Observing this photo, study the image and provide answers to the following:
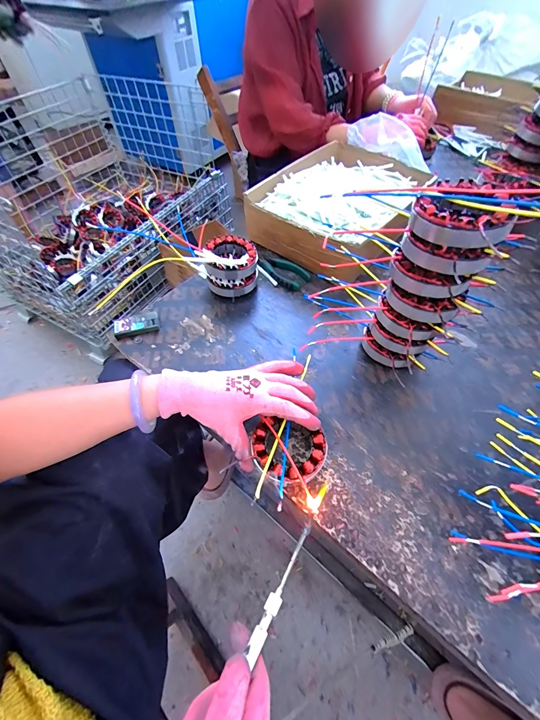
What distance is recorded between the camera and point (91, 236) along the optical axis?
1.065m

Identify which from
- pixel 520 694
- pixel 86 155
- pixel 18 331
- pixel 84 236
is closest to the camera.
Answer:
pixel 520 694

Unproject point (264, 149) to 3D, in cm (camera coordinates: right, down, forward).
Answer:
(-1.5, -62.9, 92.5)

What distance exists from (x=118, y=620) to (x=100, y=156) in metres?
1.768

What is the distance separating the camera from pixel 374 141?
2.163ft

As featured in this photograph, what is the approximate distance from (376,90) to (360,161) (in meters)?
0.454

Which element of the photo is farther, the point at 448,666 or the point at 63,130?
the point at 63,130

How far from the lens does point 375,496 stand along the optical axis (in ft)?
1.136

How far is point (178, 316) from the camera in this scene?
1.645ft

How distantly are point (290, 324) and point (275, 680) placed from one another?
2.438 ft

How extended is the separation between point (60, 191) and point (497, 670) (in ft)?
6.038

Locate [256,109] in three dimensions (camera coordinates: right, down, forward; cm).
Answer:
(-3.7, -71.9, 88.6)

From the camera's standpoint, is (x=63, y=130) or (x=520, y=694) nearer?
(x=520, y=694)

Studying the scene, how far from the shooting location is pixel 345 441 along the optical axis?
38.4 centimetres

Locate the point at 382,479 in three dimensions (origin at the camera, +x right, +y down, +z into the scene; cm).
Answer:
(13.2, 13.9, 35.7)

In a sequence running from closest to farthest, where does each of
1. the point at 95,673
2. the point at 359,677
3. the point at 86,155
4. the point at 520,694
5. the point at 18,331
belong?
1. the point at 520,694
2. the point at 95,673
3. the point at 359,677
4. the point at 18,331
5. the point at 86,155

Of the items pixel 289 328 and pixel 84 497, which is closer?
pixel 84 497

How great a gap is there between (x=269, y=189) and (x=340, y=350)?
1.112 ft

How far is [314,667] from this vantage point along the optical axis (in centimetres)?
66.0

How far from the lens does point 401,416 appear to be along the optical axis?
15.86 inches

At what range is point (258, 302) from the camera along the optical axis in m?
0.520

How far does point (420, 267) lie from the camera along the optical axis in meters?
0.322

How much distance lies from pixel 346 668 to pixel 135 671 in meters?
0.565
